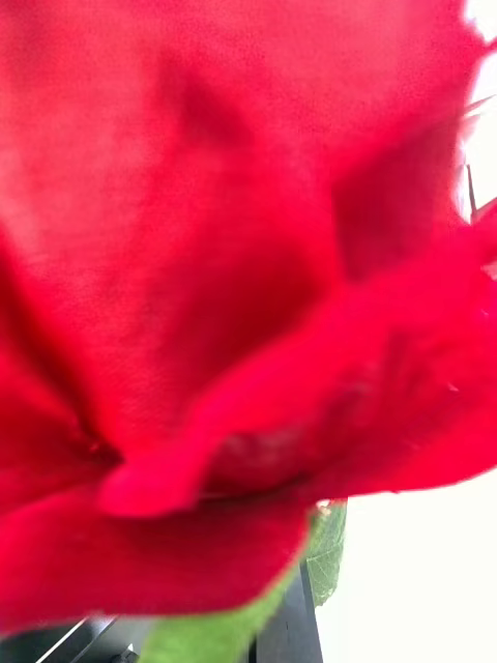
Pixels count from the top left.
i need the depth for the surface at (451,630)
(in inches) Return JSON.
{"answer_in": 14.6}
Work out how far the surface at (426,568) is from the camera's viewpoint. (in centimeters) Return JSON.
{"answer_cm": 42.4}
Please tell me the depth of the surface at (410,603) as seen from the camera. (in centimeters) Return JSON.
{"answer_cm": 40.1}
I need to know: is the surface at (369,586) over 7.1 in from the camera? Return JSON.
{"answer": true}
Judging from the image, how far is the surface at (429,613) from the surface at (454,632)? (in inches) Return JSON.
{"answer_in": 0.9}
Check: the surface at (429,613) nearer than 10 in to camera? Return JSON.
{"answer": false}
